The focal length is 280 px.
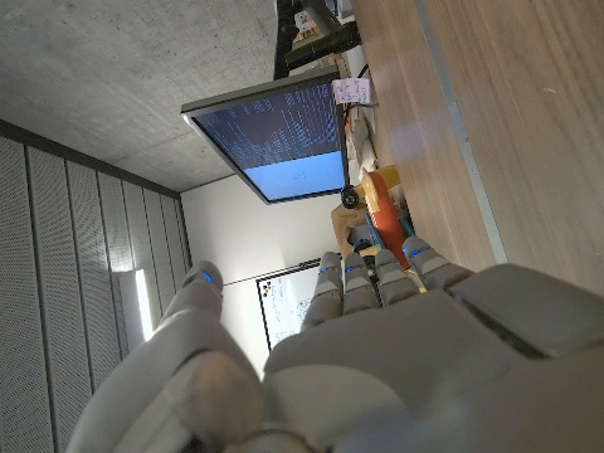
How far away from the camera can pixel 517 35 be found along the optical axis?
0.168m

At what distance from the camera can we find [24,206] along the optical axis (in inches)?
49.59

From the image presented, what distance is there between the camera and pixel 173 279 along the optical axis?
2.149m

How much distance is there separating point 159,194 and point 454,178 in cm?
240.5

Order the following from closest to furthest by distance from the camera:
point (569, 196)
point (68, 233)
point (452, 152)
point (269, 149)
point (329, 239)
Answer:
point (569, 196) < point (452, 152) < point (269, 149) < point (68, 233) < point (329, 239)

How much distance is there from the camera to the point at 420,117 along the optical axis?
0.350 metres

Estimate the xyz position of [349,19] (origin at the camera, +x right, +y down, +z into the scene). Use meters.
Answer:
(0.108, -0.442, 0.677)

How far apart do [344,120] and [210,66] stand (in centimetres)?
91.5

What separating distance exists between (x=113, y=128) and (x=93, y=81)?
35.3 centimetres

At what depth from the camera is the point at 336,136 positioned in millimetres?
795

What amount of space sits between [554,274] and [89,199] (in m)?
2.029

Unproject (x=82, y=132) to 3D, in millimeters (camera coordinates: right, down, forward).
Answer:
(-1197, -466, 1496)

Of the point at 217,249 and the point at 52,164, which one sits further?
the point at 217,249

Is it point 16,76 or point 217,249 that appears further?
point 217,249

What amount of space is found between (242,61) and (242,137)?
2.629ft

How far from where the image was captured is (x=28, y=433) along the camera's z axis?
40.43 inches

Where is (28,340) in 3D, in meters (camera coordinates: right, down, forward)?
(-1.164, 0.446, 1.121)

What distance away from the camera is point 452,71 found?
0.249 meters

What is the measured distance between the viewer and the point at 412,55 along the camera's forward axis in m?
0.331

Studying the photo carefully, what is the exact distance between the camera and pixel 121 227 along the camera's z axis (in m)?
1.800

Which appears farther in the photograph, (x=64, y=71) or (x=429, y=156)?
(x=64, y=71)

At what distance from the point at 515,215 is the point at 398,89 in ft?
0.874

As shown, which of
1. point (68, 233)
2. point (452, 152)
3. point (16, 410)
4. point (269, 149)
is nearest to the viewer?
point (452, 152)
